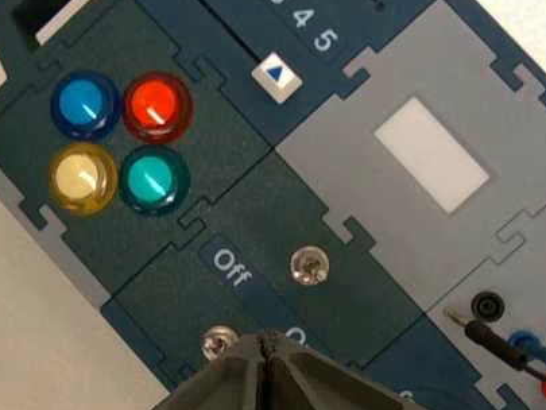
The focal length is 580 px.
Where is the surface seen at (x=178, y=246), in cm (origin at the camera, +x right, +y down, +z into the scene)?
(-4.3, 1.9, 25.7)

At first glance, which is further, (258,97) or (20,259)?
(20,259)

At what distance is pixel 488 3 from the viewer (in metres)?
0.35

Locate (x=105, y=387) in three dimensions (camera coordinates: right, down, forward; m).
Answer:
(-0.102, 0.112, 0.336)

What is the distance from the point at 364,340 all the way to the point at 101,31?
18.4 cm

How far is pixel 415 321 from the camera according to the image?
0.25 meters

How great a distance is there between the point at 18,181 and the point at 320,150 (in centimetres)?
14.0

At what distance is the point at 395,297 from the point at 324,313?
1.26 inches

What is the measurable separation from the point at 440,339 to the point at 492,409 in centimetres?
3.8

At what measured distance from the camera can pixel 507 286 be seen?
25.5cm

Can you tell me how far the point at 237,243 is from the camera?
0.26m

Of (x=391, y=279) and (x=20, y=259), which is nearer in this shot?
(x=391, y=279)

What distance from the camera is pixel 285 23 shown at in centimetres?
26.4

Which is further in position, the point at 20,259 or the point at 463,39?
the point at 20,259

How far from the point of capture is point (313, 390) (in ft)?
0.32

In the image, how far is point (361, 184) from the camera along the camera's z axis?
10.20 inches

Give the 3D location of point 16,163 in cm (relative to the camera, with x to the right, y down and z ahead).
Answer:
(-12.0, -1.9, 26.1)

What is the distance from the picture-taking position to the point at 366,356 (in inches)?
9.97

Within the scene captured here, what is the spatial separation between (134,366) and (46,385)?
0.06 metres

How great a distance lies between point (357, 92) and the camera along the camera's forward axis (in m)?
0.26

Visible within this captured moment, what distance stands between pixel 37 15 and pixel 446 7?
0.19 m
